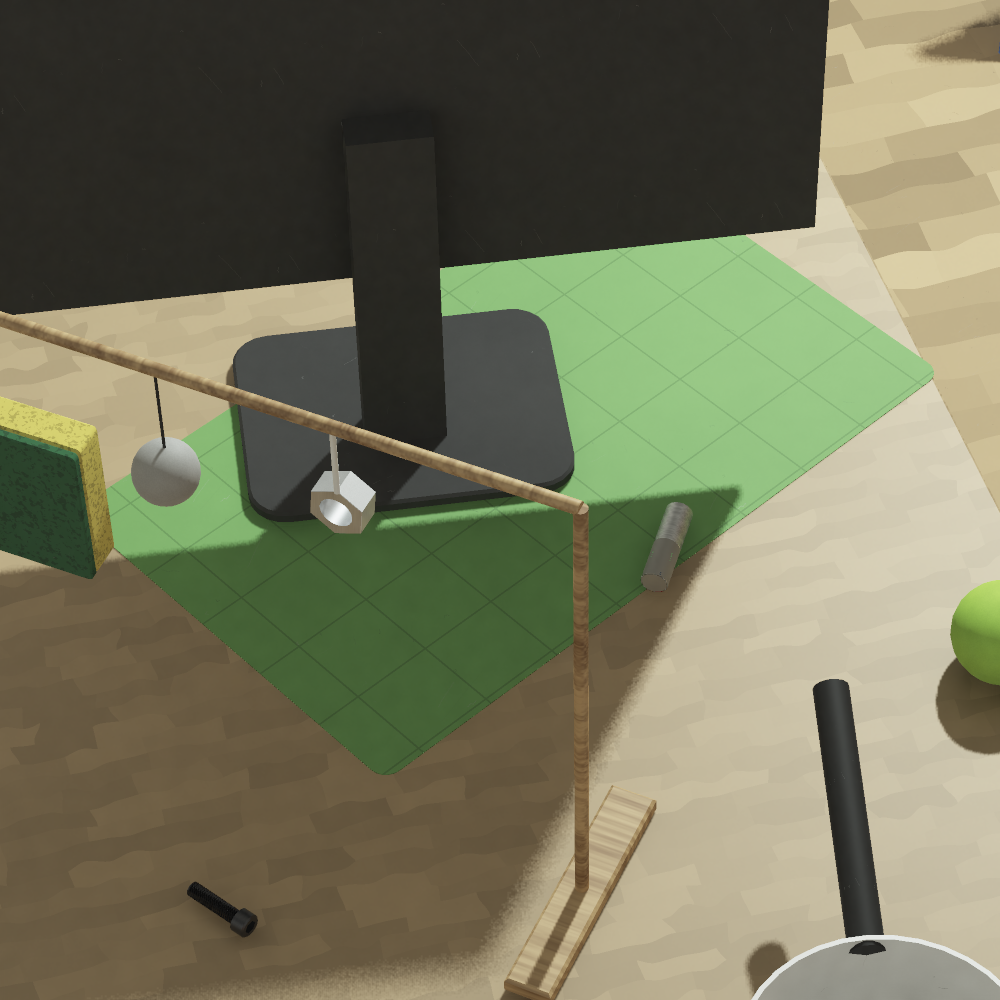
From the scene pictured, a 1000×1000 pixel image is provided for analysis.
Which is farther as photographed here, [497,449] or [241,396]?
[497,449]

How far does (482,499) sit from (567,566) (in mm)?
80

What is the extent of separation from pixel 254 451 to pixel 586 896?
43.0cm

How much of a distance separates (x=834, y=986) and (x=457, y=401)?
0.559m

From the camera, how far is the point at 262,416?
242.8cm

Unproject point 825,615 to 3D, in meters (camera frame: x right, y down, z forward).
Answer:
(0.210, 0.075, 2.314)

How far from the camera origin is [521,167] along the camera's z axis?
2278mm

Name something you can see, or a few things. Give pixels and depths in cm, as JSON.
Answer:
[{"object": "bolt", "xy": [224, 910], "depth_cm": 215.3}, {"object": "nut", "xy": [344, 504], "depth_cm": 199.2}]

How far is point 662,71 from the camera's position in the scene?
7.331ft

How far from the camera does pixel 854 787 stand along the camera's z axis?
2.080 metres

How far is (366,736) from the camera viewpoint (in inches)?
88.72

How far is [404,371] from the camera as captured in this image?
236.2 centimetres

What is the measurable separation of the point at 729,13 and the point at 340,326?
42.6 cm

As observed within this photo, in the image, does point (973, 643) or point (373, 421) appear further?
point (373, 421)

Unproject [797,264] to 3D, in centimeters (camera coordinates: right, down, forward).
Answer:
(21.1, -16.7, 253.3)

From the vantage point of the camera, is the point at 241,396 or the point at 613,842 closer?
the point at 241,396

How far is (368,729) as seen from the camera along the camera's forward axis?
225.7cm

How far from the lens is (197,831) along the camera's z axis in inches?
86.88
